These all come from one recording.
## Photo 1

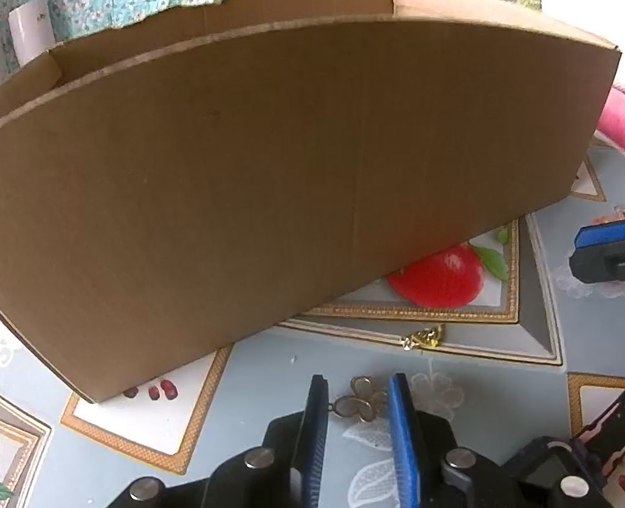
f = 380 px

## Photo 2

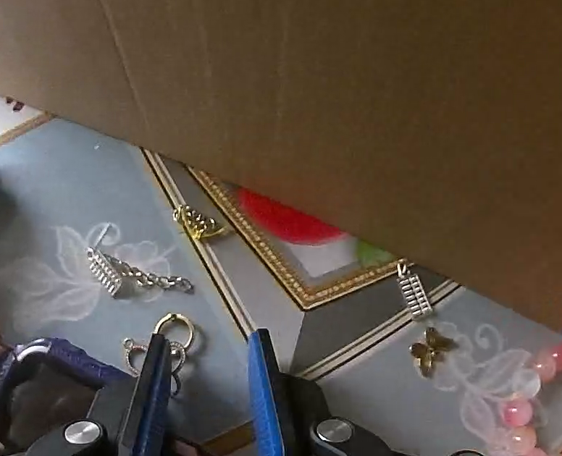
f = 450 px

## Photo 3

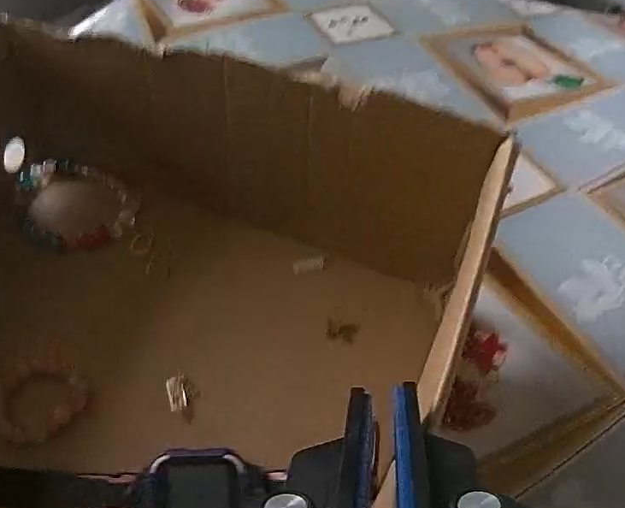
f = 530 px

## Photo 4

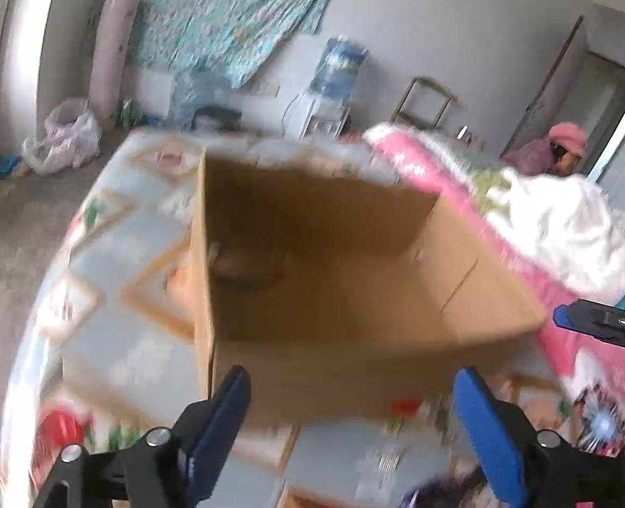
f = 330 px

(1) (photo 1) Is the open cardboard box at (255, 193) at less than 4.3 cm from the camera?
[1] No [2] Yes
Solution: [1]
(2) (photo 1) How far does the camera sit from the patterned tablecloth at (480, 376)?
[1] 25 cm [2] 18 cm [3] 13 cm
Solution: [3]
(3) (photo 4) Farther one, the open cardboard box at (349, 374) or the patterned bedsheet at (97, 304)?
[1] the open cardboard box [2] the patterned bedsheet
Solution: [2]
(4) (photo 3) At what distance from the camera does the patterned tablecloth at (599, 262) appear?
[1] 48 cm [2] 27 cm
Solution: [2]
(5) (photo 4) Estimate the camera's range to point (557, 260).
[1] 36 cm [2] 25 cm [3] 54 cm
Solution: [3]
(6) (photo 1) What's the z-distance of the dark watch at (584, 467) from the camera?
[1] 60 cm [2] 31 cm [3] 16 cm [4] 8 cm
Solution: [4]
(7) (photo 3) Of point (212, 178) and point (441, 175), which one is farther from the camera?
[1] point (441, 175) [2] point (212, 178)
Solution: [2]
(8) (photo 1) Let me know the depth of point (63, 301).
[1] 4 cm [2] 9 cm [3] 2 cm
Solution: [2]
